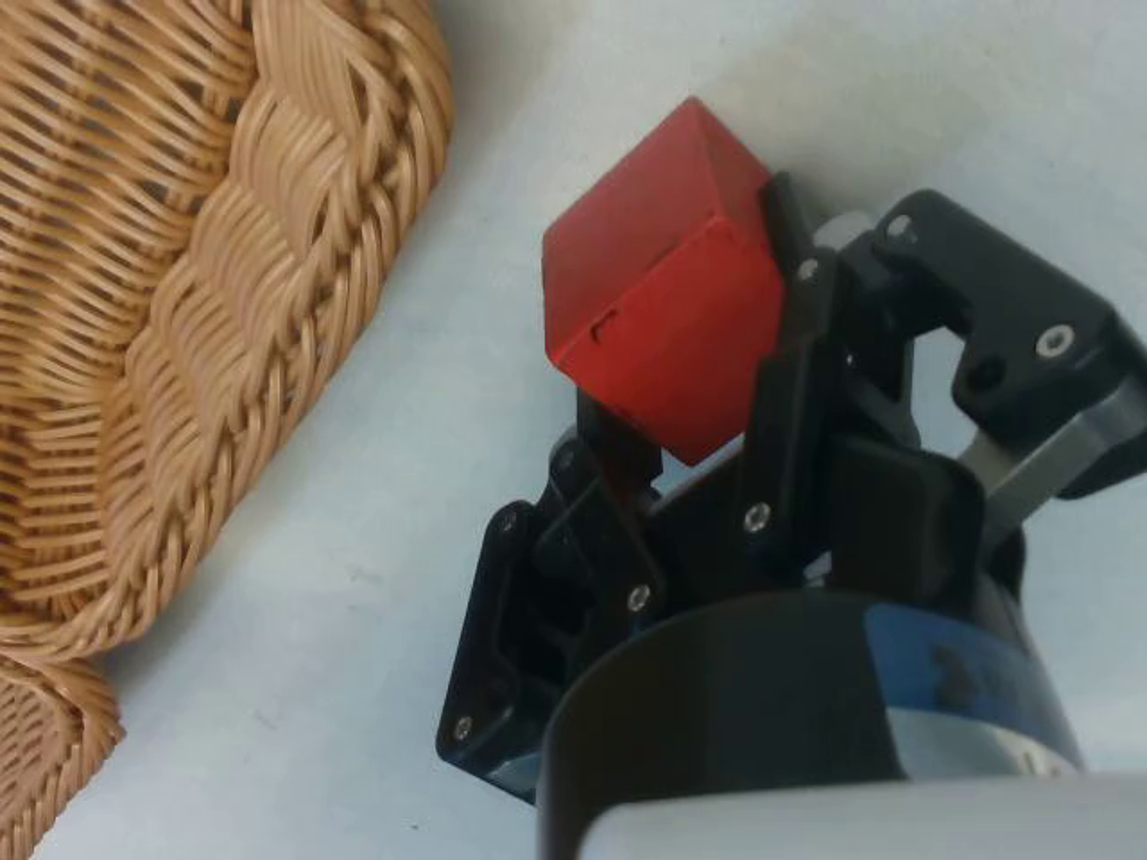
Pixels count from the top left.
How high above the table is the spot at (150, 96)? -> 1.9 centimeters
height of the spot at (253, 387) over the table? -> 6.4 centimeters
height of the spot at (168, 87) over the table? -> 1.9 centimeters
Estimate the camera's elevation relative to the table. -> 23.0 centimeters
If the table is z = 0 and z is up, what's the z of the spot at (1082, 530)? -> 0.0 centimeters
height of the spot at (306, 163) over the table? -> 4.3 centimeters
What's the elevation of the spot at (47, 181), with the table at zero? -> 2.1 centimeters
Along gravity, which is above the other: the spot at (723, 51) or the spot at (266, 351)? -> The spot at (266, 351)
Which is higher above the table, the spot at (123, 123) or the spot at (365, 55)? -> The spot at (365, 55)
